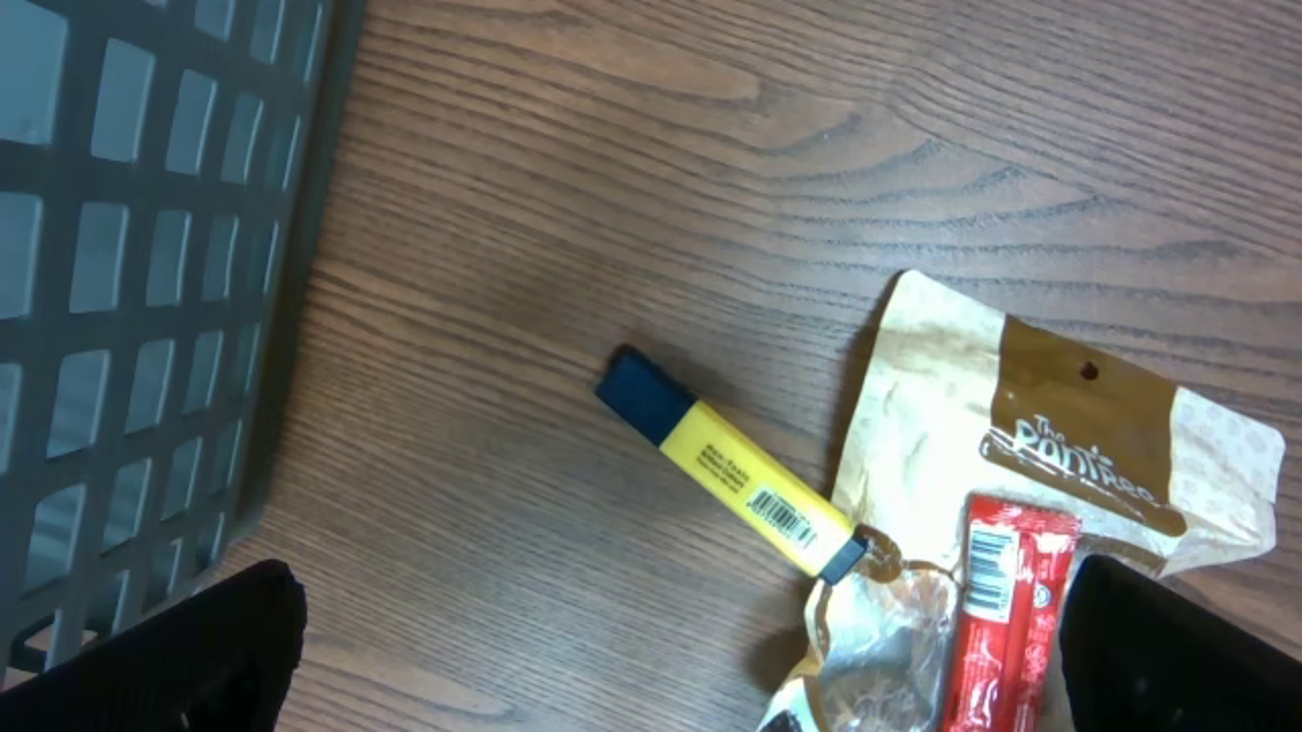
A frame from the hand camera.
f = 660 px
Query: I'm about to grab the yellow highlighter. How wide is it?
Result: 0.024 m
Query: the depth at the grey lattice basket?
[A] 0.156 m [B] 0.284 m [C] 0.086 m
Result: [A]
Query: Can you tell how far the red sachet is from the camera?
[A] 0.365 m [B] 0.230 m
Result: [B]
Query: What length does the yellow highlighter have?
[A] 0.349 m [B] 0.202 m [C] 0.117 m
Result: [C]
